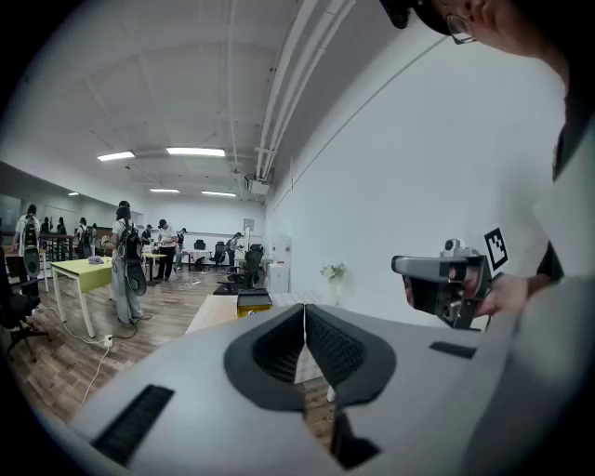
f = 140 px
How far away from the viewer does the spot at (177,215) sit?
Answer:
About 15.9 ft from the camera.
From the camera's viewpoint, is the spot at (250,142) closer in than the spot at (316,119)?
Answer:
no
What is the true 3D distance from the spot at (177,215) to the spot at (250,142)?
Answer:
That's roughly 15.3 ft.
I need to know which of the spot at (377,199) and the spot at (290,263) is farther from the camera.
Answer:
It's the spot at (290,263).
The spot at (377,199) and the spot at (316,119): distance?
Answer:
I'd say 5.1 ft.
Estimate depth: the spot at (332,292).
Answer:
Close to 3.0 ft.
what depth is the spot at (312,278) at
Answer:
Estimated at 4.5 ft.
